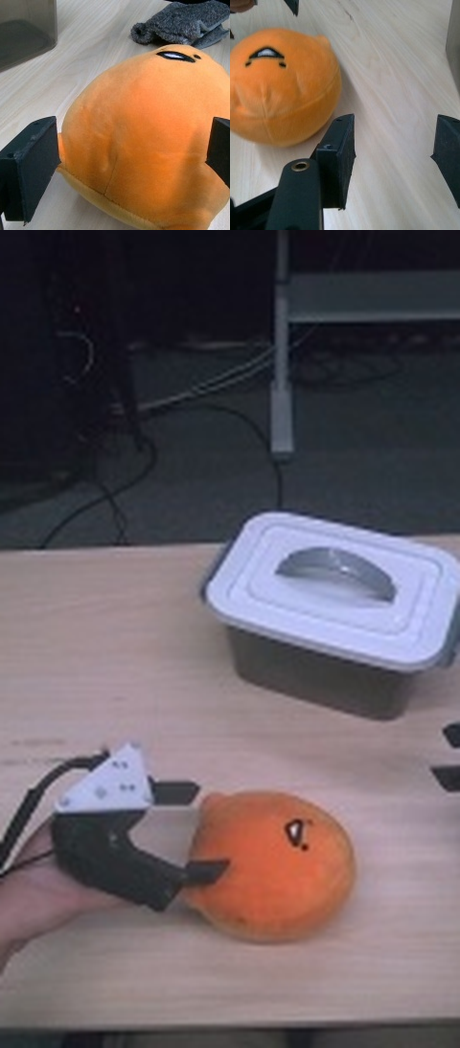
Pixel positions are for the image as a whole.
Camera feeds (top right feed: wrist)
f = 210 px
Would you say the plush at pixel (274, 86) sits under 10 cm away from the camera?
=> no
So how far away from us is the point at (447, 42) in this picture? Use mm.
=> 298 mm
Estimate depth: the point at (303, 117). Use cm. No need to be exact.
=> 19 cm
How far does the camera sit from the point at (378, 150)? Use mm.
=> 231 mm
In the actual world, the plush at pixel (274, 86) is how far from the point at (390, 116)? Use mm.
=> 140 mm
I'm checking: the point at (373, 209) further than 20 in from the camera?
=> no
